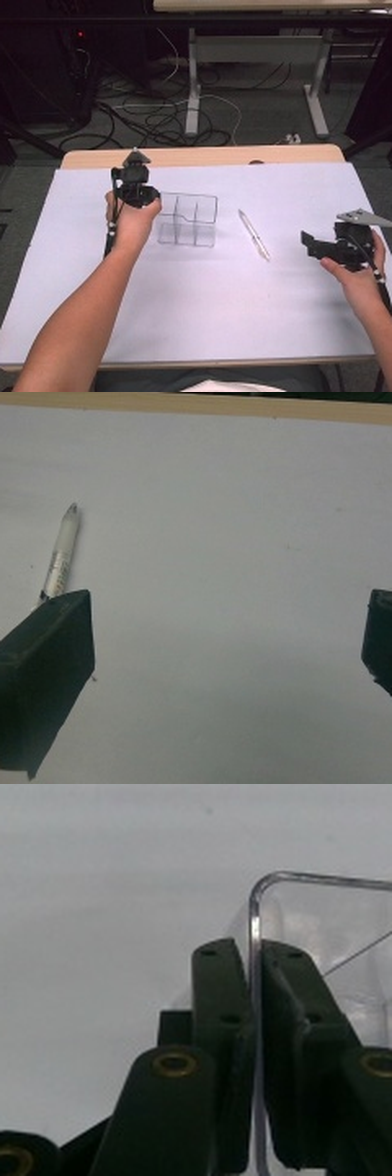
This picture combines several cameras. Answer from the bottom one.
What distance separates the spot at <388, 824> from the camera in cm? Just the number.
22.7
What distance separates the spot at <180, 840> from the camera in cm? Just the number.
20.7
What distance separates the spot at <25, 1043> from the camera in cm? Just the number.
18.1
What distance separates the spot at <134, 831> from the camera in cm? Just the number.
20.5
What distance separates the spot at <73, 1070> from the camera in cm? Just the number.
18.3
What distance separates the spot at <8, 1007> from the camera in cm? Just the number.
18.3
